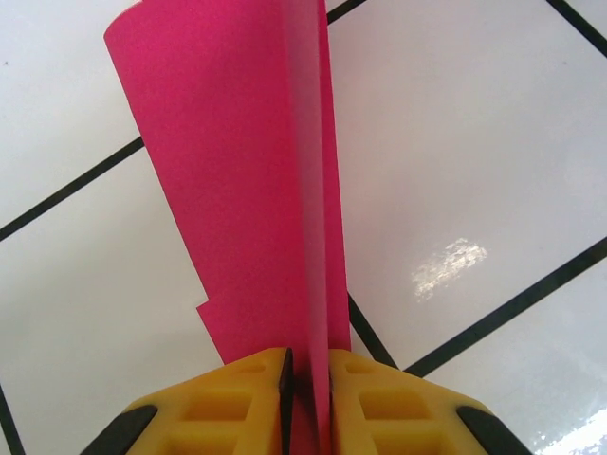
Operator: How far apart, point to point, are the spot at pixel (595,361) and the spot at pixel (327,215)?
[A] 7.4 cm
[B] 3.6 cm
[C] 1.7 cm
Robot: [A] 7.4 cm
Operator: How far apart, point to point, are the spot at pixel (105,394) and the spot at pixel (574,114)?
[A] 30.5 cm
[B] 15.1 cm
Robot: [B] 15.1 cm
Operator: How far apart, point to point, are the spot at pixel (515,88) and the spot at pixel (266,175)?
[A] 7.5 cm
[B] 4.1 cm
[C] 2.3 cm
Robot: [A] 7.5 cm
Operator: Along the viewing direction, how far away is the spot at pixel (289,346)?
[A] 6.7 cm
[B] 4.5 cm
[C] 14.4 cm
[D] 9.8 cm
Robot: [D] 9.8 cm
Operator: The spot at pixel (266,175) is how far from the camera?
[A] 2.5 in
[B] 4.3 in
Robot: [B] 4.3 in
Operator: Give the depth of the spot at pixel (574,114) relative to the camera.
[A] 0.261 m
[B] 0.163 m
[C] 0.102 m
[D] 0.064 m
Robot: [C] 0.102 m
